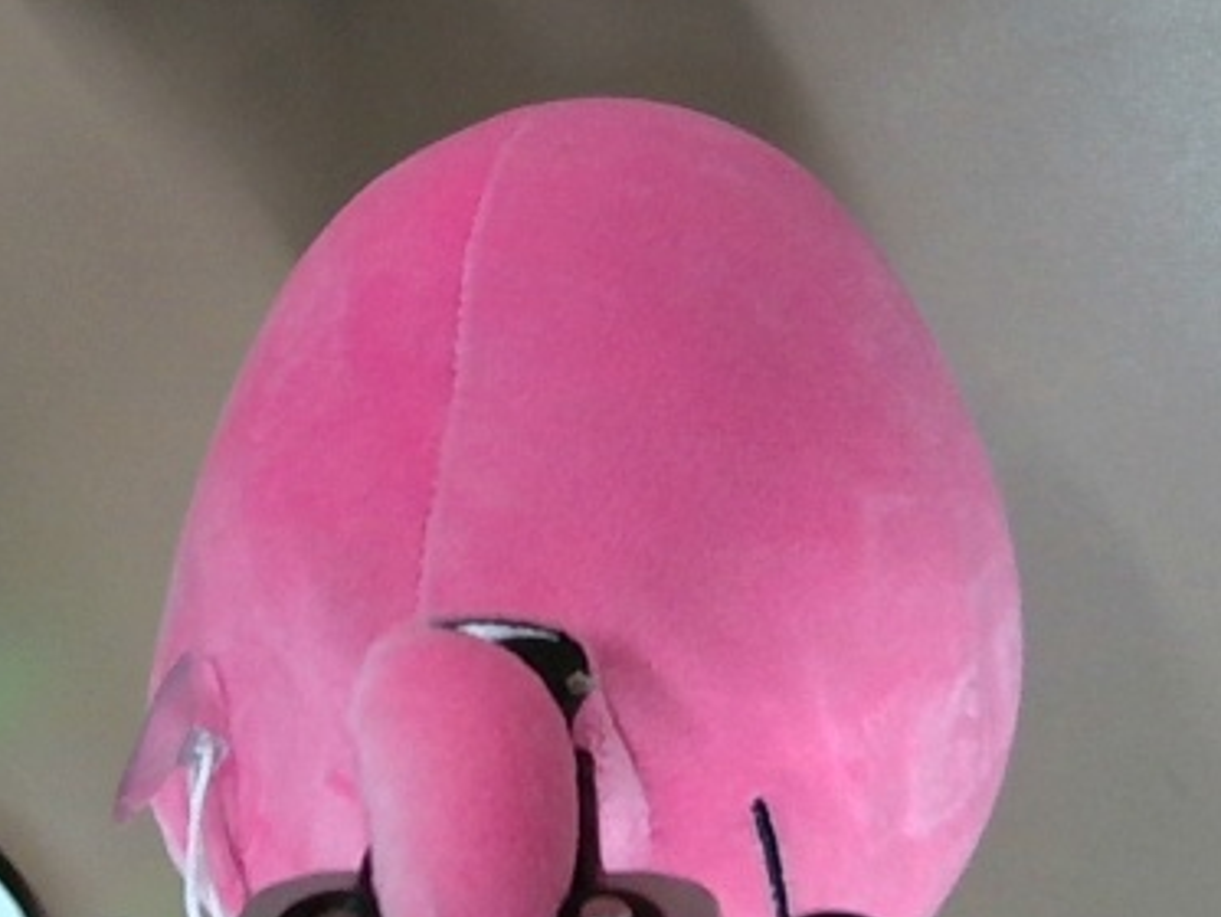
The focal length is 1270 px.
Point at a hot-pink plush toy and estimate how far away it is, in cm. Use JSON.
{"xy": [590, 381], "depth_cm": 18.6}
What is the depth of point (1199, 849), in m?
0.405
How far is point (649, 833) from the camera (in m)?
0.167
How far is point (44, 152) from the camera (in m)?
0.460
